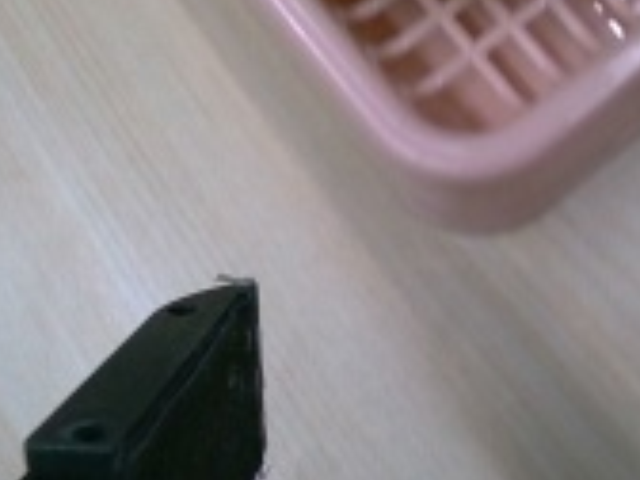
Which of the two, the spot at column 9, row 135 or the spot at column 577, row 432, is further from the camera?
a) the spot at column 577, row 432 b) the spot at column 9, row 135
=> b
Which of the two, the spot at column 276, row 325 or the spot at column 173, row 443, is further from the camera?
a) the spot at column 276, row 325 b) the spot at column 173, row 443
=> a
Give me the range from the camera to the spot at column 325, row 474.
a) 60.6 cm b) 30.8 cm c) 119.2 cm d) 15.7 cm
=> d
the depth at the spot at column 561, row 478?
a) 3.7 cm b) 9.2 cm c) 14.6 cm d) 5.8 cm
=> c
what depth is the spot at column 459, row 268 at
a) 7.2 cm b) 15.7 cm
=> b
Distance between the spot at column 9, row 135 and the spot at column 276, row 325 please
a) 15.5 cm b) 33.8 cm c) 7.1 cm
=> c
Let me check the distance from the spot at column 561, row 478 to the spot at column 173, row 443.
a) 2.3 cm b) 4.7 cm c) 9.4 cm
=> c
